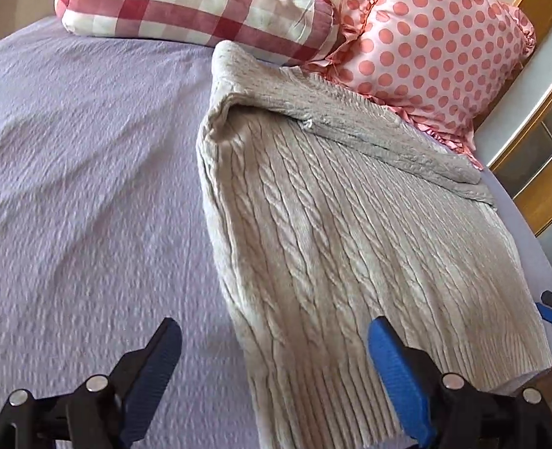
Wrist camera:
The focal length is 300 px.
is the lilac bed @ [48, 201] further away than 6 centimetres from cam
Return a boolean.
True
How long would a straight line from the pink dotted pillow @ [425, 34] to the spot at pixel [418, 217] be?
~38.6 centimetres.
how far apart the red checked bolster @ [190, 0] and the lilac bed @ [48, 201]
~32.5 centimetres.
